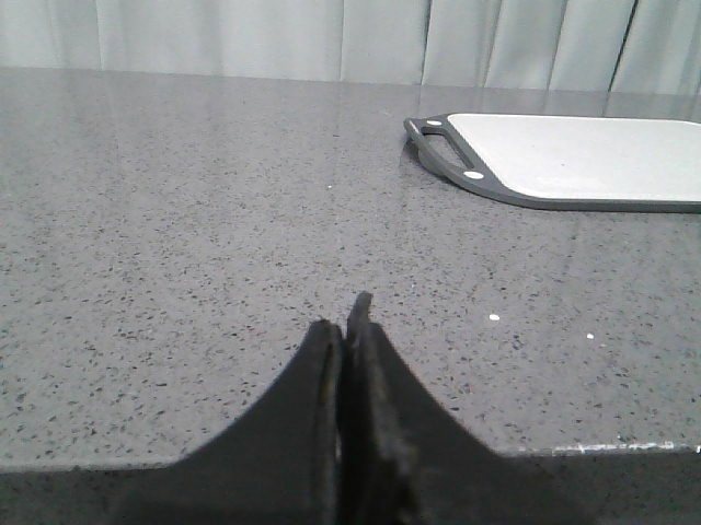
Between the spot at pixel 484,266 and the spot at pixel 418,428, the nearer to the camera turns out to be the spot at pixel 418,428.
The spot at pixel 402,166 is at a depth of 45 centimetres.
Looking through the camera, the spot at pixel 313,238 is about 32 centimetres away.
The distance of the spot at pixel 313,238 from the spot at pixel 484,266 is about 10 centimetres.
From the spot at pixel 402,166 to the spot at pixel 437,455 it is 39 centimetres.
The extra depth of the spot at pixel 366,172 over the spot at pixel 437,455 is 36 centimetres.
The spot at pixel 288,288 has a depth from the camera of 27 centimetres.
